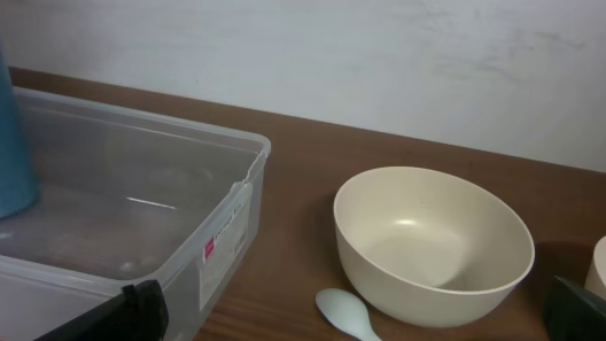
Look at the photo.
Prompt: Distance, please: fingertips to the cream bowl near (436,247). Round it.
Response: about 30 centimeters

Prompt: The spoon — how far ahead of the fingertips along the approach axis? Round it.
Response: about 15 centimeters

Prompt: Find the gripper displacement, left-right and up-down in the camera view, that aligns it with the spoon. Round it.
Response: left by 0 centimeters, down by 15 centimeters

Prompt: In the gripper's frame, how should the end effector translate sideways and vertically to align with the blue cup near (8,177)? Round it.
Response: left by 30 centimeters, down by 8 centimeters

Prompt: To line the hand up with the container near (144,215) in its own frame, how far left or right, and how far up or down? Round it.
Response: left by 20 centimeters, down by 13 centimeters

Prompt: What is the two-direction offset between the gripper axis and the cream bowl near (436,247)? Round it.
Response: right by 9 centimeters, down by 16 centimeters

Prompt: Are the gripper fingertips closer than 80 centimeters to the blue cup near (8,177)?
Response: yes

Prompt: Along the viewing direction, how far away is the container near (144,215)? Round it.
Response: about 37 centimeters

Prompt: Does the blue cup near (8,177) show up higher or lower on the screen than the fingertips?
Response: higher

